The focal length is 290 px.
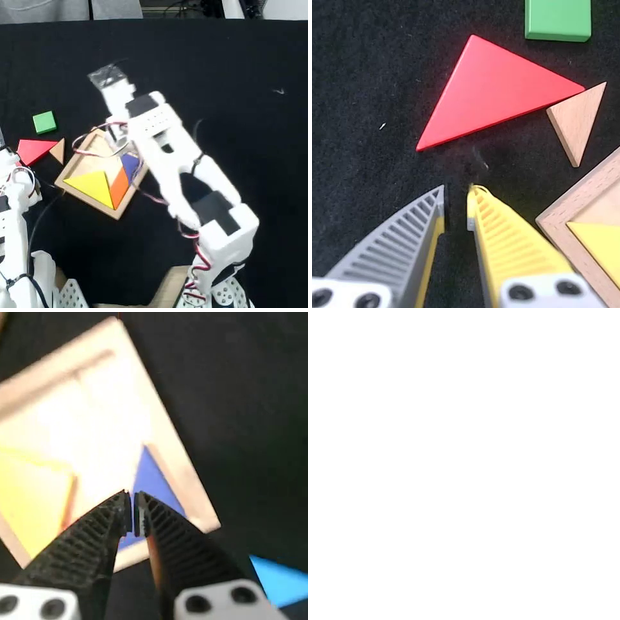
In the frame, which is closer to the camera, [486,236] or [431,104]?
[486,236]

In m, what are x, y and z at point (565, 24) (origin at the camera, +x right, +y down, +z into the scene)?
(0.053, -0.069, 0.156)

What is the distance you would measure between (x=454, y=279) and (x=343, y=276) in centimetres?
7.8

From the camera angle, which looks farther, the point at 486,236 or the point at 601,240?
the point at 601,240

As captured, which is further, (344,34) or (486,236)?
(344,34)

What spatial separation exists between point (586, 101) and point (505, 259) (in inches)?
3.99

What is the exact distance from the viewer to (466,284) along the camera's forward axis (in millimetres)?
149

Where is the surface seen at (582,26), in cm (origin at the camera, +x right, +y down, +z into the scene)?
(6.2, -6.8, 15.7)

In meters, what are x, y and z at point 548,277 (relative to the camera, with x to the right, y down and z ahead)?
(0.021, 0.032, 0.076)

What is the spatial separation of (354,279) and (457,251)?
0.075m

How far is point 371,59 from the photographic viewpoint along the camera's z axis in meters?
0.155

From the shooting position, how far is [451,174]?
0.501ft

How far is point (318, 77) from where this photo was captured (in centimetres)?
15.3

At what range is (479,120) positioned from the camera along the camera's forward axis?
0.147 metres

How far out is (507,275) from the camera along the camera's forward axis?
0.265 feet

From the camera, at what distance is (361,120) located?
0.152m

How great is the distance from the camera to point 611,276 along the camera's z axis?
0.498 ft

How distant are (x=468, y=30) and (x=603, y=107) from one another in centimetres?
8.5

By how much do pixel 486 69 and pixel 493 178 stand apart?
0.056m

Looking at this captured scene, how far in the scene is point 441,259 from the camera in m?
0.149

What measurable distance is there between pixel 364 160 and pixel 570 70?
0.398 feet
